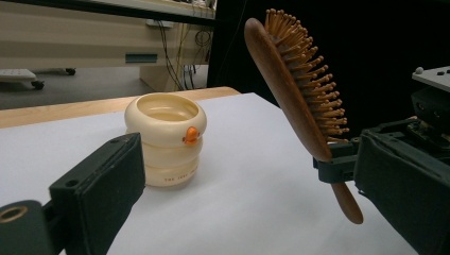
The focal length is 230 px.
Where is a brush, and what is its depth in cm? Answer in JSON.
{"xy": [278, 40], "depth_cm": 15.9}
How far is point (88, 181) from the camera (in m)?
0.060
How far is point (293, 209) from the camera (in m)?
0.324
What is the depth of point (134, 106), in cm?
27.4
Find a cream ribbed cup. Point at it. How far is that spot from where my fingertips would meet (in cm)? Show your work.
Where the fingertips would meet: pixel (244, 142), depth ≈ 11.4 cm
Cream ribbed cup: pixel (165, 115), depth ≈ 32.8 cm
Ahead = object depth − fingertip depth = 32.8 − 11.4 = 21.4 cm
Right of the fingertips ≈ -9.5 cm
Down from the fingertips ≈ -2.5 cm
Straight-line distance = √(ahead² + right² + down²) = √(21.4² + (-9.5)² + (-2.5)²) = 23.5 cm
